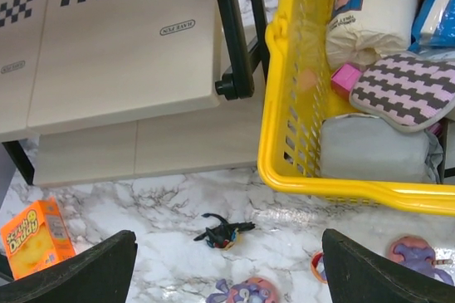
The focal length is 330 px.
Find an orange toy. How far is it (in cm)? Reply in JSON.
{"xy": [36, 241], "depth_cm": 58.1}
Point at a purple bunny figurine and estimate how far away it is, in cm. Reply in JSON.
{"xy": [418, 258], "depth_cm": 40.1}
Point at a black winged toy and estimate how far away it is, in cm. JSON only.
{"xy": [222, 237], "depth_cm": 46.0}
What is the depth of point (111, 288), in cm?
12.0
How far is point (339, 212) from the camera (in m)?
0.47
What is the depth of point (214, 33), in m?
0.32
